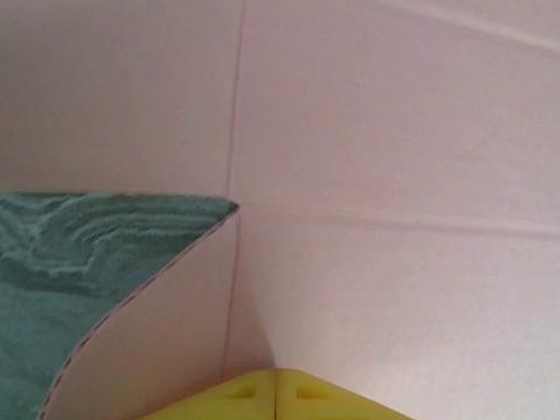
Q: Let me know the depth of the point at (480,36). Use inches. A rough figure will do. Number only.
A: 4
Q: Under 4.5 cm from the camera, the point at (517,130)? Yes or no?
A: no
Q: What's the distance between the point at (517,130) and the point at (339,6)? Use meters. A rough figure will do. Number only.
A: 0.05
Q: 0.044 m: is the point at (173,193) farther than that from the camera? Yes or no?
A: yes
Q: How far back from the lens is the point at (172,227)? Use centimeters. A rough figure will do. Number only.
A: 8
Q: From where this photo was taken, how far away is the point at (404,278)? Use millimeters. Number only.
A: 103
